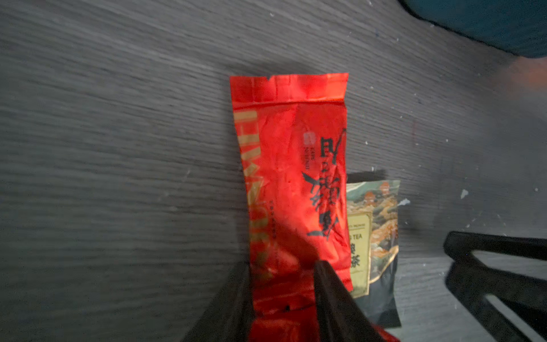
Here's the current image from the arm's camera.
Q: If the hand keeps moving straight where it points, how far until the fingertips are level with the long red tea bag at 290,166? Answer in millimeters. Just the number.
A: 11
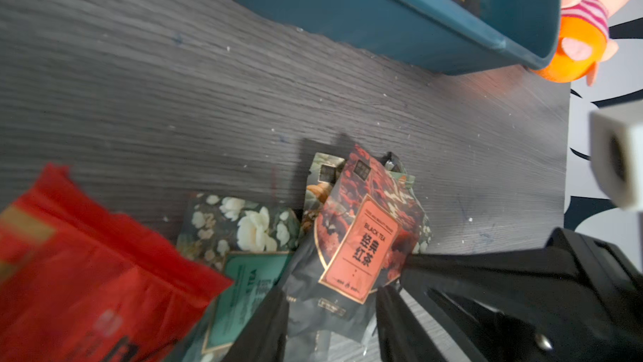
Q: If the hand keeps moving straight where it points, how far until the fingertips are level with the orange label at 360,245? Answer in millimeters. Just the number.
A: 33
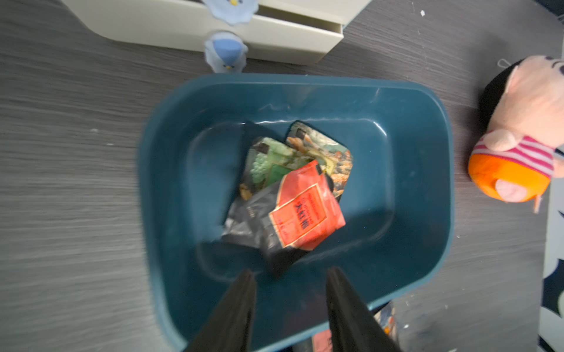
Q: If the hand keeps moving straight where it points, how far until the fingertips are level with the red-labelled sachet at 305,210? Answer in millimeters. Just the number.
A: 64
